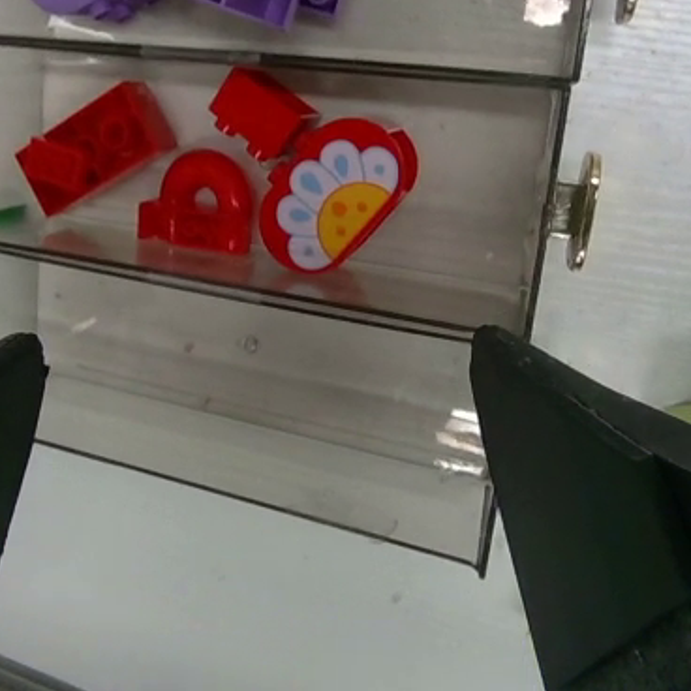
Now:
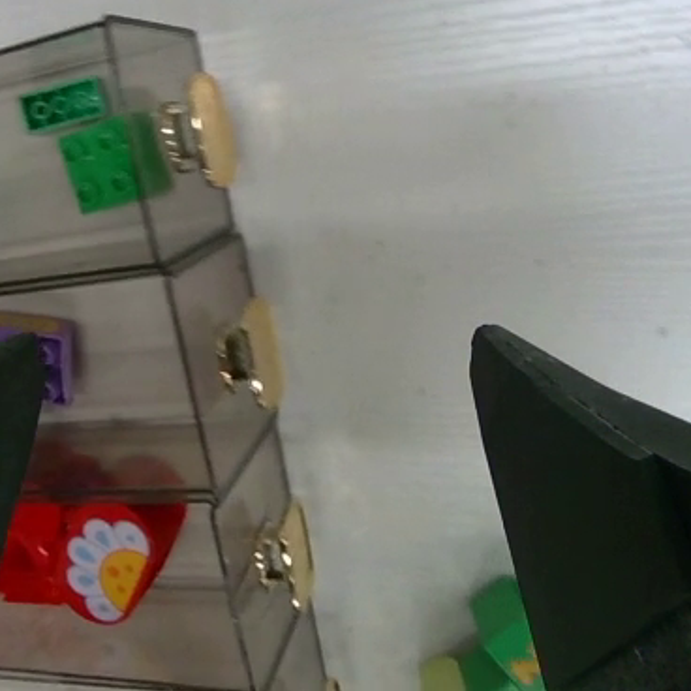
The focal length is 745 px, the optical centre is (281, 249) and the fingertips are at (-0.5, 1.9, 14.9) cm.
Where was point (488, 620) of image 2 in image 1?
out of view
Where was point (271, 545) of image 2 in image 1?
[564, 203]
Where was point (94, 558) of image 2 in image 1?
[321, 189]
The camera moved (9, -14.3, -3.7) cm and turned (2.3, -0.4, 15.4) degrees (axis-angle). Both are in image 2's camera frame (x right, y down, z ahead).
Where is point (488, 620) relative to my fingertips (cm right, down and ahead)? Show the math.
Match in image 1: out of view, so can't triangulate
Depth by eye ≈ 27.9 cm
Right of the camera ≈ 7.8 cm
Down from the camera ≈ 14.1 cm
Offset = (right, down, depth) − fingertips = (7.8, 14.1, 27.9) − (-0.5, 1.9, 14.9) = (8.3, 12.2, 13.0) cm
Between the fingers? no
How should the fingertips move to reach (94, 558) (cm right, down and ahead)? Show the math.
Match in image 1: (321, 189)
Lens distortion: small
With the camera's turn undone = (321, 189) rotated by (-2.3, 0.4, -15.4) degrees = (313, 210)
Disparity in y = 210 − 558 = -348 px
Pixels from centre = 210 − 249 = -39 px
Depth = (focal length × move down − pixels from centre × move ahead) ÷ disparity = (745 × (-14.3) − (-39) × (-3.7)) ÷ (-348) = (-10653.5 − 144.3) ÷ (-348) = -10797.8 ÷ (-348) = 31.0 cm
Right of the camera = (x − centre x) × depth ÷ focal length = (94 − 281) × 31.0 ÷ 745 = -7.8 cm
Down from the camera = (y − centre y) × depth ÷ focal length = (558 − 249) × 31.0 ÷ 745 = 12.9 cm
Offset = (right, down, depth) − fingertips = (-7.8, 12.9, 31.0) − (-0.5, 1.9, 14.9) = (-7.3, 11.0, 16.1) cm
Between the fingers? no
